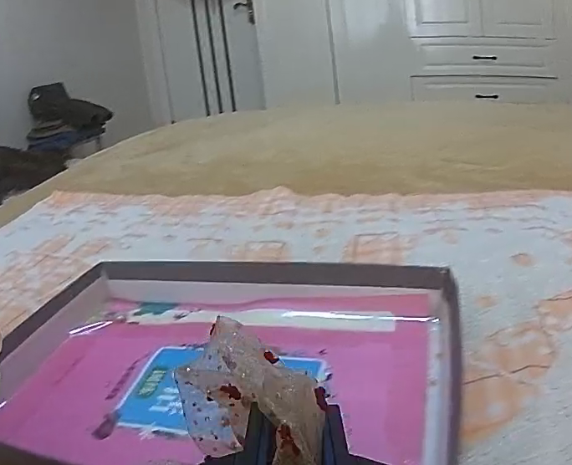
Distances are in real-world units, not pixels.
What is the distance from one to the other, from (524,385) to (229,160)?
0.793 meters

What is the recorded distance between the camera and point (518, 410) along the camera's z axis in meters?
0.257

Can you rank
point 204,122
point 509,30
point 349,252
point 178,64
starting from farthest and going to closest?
point 178,64
point 509,30
point 204,122
point 349,252

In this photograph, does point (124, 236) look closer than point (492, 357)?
No

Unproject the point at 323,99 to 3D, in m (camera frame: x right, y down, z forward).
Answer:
(0.198, -0.726, 2.722)

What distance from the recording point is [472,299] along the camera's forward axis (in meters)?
0.376

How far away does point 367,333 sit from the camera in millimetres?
357

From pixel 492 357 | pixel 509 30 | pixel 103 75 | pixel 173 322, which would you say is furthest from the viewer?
pixel 103 75

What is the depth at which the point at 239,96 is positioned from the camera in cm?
330.8

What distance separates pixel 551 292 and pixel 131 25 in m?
3.466

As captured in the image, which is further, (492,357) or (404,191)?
(404,191)

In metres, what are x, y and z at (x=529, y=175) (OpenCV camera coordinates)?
(0.370, -0.095, 0.721)

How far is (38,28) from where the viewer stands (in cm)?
233.8

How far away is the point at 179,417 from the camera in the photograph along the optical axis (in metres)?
0.285

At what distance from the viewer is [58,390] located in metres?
0.324

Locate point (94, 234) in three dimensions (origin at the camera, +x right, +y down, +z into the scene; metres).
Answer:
(-0.249, -0.001, 0.636)

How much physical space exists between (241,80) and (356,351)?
10.278 ft

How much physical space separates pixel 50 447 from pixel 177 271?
0.191m

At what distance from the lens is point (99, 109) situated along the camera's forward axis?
2392mm

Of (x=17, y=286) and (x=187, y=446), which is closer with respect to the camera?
(x=187, y=446)

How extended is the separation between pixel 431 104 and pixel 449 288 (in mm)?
1387

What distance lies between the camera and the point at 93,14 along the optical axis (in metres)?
2.798

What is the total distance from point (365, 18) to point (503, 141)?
181.1 cm
